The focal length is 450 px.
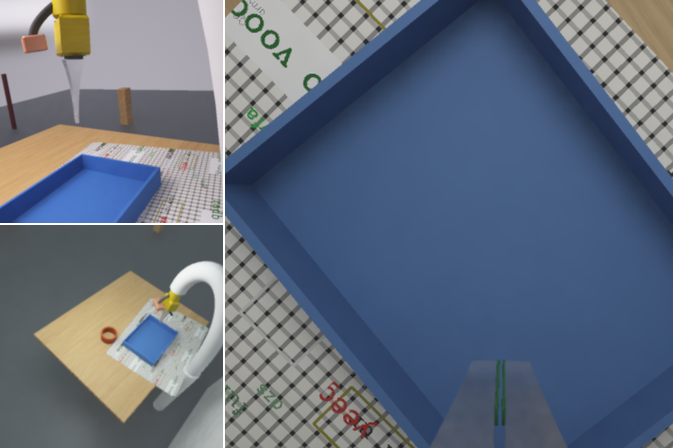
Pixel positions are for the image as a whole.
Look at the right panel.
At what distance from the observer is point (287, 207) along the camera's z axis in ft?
1.01

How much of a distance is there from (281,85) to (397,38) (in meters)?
0.09

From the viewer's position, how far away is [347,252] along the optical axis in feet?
1.01

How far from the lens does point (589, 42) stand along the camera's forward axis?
0.28 metres

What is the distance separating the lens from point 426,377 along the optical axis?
1.006 feet

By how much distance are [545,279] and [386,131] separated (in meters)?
0.14

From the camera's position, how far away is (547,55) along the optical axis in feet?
0.89

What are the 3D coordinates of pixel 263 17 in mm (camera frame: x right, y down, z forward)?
(-119, -134, 305)

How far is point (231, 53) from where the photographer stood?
31.0 centimetres

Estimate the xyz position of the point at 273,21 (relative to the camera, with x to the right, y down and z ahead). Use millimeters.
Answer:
(-112, -131, 305)

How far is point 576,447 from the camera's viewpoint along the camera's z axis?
28.9 cm

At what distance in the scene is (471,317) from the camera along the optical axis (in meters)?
0.30
